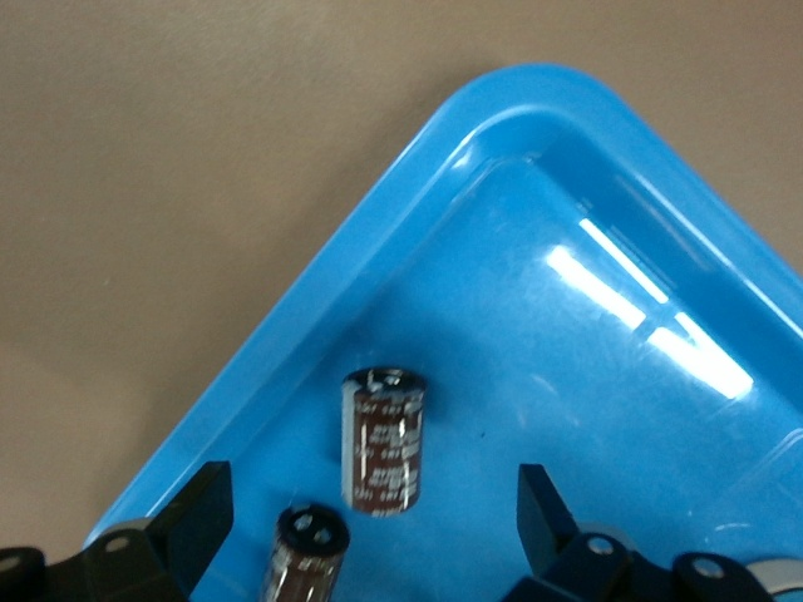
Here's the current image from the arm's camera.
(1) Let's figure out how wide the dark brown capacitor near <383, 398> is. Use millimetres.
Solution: 27 mm
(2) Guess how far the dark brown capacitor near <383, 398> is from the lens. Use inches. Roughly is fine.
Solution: 6 in
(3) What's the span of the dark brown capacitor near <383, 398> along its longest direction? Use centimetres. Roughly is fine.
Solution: 5 cm
